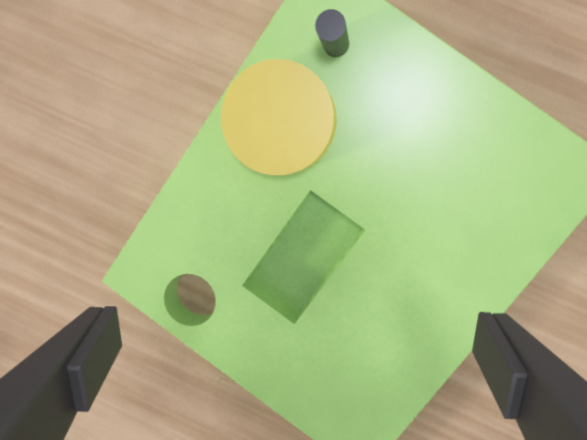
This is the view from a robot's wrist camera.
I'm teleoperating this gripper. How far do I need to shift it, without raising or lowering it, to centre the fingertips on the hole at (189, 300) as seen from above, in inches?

2.8

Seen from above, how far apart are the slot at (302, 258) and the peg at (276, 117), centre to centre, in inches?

2.3

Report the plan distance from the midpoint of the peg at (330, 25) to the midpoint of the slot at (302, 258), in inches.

3.5

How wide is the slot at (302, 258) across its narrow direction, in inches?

1.1

